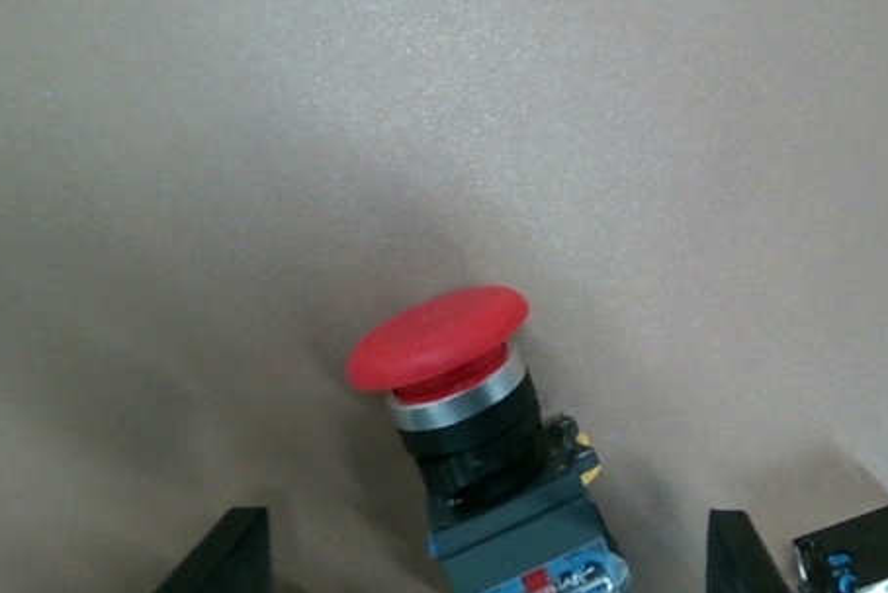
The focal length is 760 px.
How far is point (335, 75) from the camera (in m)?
0.167
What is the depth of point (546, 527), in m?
0.152
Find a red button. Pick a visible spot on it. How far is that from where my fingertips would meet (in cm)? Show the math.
Where the fingertips would meet: at (490, 528), depth ≈ 16.4 cm
Red button: at (443, 345), depth ≈ 14.4 cm
Ahead = object depth − fingertip depth = 14.4 − 16.4 = -2.0 cm
Right of the fingertips ≈ -0.8 cm
Down from the fingertips ≈ -4.3 cm
Straight-line distance = √(ahead² + right² + down²) = √((-2.0)² + (-0.8)² + (-4.3)²) = 4.8 cm
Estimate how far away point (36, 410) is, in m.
0.162
